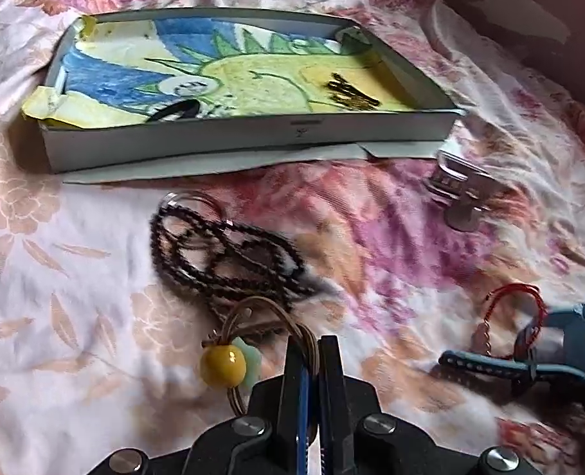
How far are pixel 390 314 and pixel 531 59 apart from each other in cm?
109.6

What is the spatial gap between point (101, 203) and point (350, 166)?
0.579ft

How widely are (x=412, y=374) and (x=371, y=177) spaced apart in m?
0.151

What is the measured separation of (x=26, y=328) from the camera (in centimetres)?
15.0

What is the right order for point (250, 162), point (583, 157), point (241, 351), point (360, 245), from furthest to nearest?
point (583, 157) > point (250, 162) > point (360, 245) > point (241, 351)

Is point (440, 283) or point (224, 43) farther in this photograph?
point (224, 43)

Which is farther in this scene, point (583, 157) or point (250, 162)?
point (583, 157)

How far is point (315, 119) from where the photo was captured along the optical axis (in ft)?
0.906

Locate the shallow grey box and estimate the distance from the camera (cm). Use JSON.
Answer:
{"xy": [252, 132], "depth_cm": 26.6}

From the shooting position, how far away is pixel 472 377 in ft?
0.607

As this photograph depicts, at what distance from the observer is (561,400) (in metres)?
0.171

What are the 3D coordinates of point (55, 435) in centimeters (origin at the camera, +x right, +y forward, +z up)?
(-8.8, 11.3, -7.2)

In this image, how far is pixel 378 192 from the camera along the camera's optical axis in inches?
10.77

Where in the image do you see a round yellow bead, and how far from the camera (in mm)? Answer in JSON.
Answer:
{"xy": [224, 362], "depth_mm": 135}

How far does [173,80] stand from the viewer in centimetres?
33.4

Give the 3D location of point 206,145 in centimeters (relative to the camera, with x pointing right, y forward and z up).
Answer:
(-5.9, 26.1, 6.3)

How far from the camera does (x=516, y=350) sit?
0.634 ft

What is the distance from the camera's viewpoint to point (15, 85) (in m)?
0.248

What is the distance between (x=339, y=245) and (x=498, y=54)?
896mm

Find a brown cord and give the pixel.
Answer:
(265, 315)
